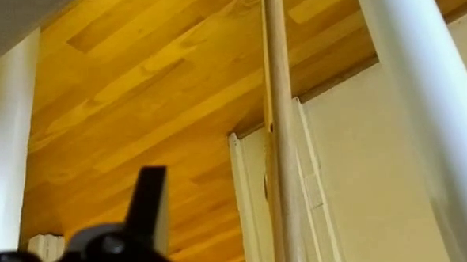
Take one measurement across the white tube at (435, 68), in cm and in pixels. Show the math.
True size ≈ 3.3 cm
Edges: (395, 83), (461, 60)
Apparent size = √((461 - 395)² + (83 - 60)²) = 70 px
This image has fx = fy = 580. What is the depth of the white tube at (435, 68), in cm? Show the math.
Distance = focal length · true size / apparent size = 580 · 3.3 / 70 = 27.3 cm
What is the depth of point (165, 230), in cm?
14.2
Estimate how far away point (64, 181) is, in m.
1.746
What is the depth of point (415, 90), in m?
0.285
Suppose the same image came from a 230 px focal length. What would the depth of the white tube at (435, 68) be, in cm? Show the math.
Distance = focal length · true size / apparent size = 230 · 3.3 / 70 = 10.8 cm
